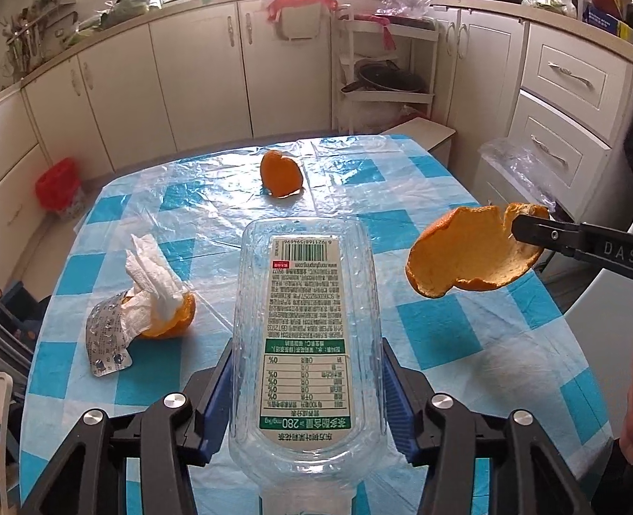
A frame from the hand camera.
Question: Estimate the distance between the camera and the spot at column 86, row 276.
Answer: 235 millimetres.

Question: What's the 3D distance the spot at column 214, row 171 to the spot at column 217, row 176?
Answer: 15 millimetres.

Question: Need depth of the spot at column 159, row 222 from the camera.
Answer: 291 millimetres.

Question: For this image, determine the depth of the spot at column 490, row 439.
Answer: 60 millimetres.

